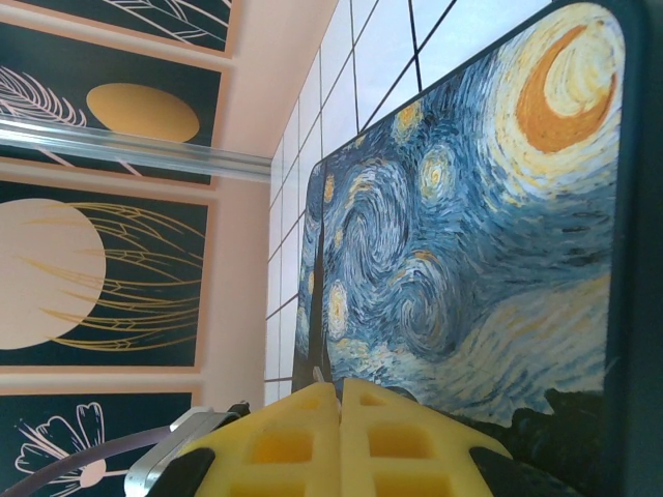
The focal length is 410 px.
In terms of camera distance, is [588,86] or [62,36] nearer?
[588,86]

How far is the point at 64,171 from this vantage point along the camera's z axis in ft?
2.40

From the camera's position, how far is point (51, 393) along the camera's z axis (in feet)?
2.07

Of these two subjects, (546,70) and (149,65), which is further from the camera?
(149,65)

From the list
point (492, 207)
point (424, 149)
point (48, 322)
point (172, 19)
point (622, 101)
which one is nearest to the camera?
point (622, 101)

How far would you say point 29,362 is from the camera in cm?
63.3

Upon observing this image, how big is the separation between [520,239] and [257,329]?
2.340ft

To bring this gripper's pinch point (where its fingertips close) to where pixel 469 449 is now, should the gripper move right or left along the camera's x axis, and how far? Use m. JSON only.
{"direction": "right", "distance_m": 0.019}

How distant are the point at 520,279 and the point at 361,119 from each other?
0.31 m

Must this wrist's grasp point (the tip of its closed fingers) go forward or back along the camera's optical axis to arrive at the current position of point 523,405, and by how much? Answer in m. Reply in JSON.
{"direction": "back", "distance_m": 0.021}

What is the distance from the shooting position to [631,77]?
0.06m

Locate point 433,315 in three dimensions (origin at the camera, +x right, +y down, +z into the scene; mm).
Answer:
(25, 15, 101)

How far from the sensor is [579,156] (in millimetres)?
66

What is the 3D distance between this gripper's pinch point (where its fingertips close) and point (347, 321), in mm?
59

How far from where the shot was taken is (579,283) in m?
0.06

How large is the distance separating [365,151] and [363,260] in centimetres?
4.0

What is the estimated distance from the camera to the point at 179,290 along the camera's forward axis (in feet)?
2.42

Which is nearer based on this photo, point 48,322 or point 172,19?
point 172,19

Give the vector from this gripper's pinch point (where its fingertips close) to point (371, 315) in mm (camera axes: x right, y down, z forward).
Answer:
(11, -14, 40)

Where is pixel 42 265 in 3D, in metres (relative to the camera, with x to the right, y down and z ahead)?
(-0.483, 0.021, 0.679)

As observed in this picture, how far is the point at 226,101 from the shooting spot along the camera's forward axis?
0.68 metres

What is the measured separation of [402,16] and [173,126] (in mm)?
559

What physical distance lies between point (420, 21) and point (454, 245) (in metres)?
0.24

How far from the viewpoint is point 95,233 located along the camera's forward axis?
2.366ft

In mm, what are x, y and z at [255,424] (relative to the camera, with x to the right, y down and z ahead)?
(-13, 30, 71)

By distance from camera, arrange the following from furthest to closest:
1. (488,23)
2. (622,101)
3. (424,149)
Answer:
(488,23), (424,149), (622,101)

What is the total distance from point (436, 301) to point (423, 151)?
0.134 ft
